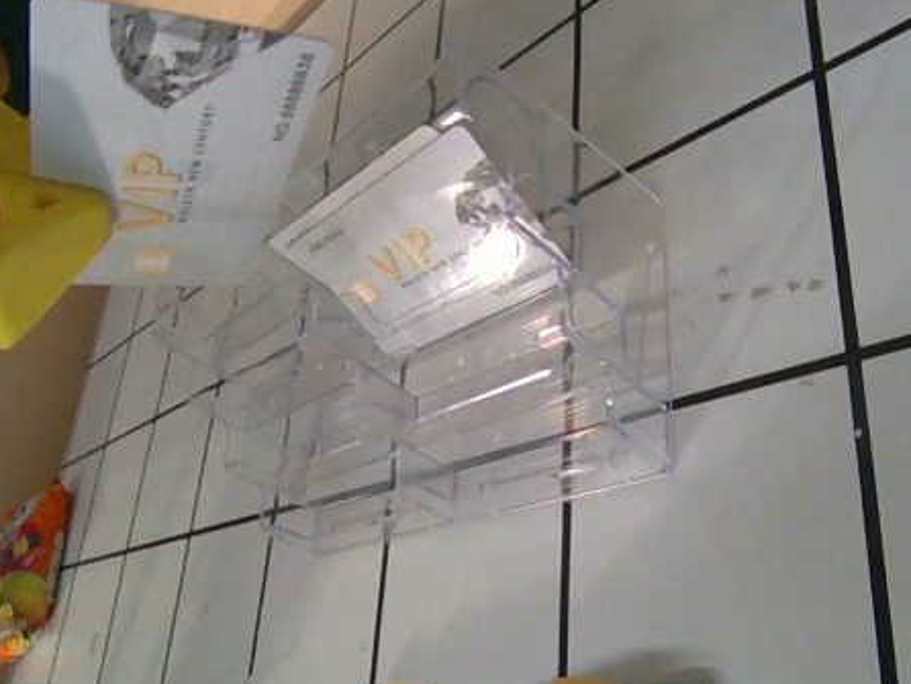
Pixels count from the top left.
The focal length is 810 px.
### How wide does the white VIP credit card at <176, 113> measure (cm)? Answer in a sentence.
A grasp on the white VIP credit card at <176, 113> requires a jaw opening of about 5.3 centimeters.

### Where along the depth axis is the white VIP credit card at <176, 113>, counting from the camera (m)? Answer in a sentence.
The range from the camera to the white VIP credit card at <176, 113> is 0.163 meters.

